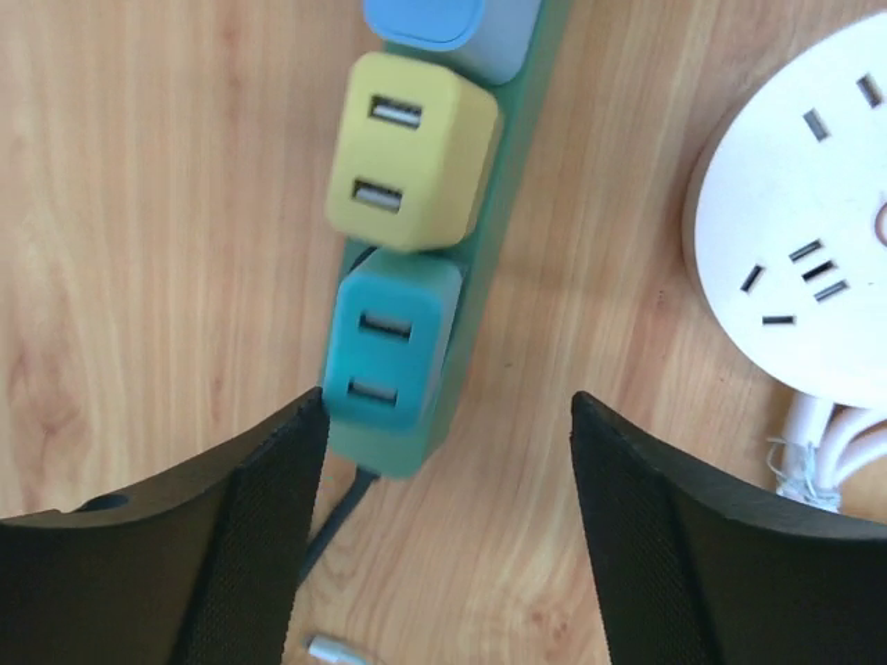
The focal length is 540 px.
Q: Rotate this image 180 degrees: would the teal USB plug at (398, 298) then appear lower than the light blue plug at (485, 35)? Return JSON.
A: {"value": "no"}
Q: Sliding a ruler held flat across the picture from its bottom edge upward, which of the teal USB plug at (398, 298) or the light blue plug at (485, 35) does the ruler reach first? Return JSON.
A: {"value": "the teal USB plug"}
